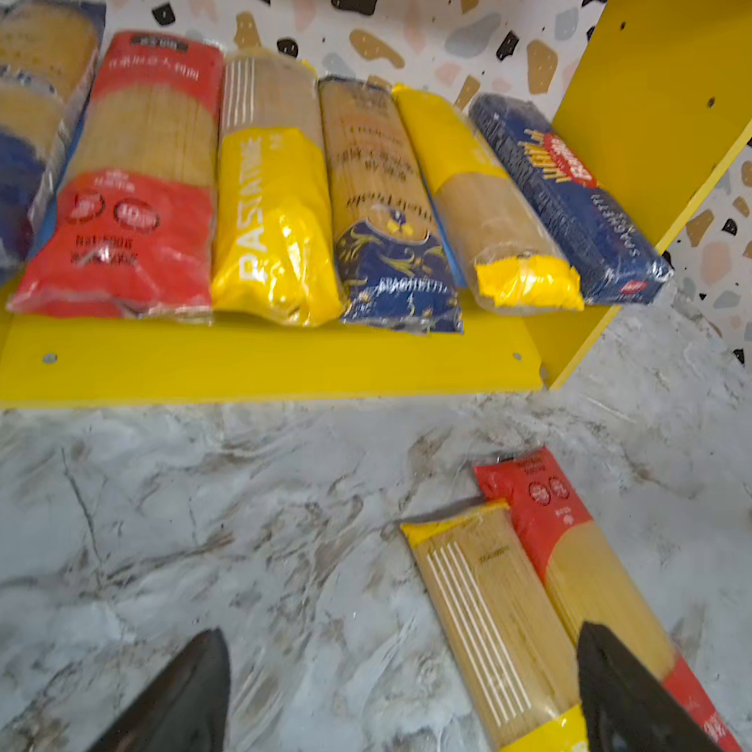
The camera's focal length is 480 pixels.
Q: How far is the yellow-ended pack at (510, 644) from me, looking through this camera? A rough figure will do.
A: around 33 centimetres
Q: How far is the red-ended pack at (121, 260) from where the fingertips are? A rough figure will do.
A: around 23 centimetres
Q: What's the lateral misalignment of the yellow-ended pasta bag at (519, 275) relative to the jaws? A rough figure will do.
A: right 8 centimetres
Q: how far ahead of the gripper tips is the dark blue Barilla pack at (620, 266) along its axis
A rough figure will do.
A: around 29 centimetres
Q: Left or right of the gripper: the yellow-ended pack at (510, 644)?
A: right
Q: I need the approach-axis distance from the fingertips to the yellow-ended pasta bag at (519, 275). A rough figure will do.
A: around 26 centimetres
Q: What horizontal-and-vertical displacement aligns the gripper with the dark blue Barilla pack at (620, 266)? A rough figure will do.
A: right 16 centimetres; up 0 centimetres
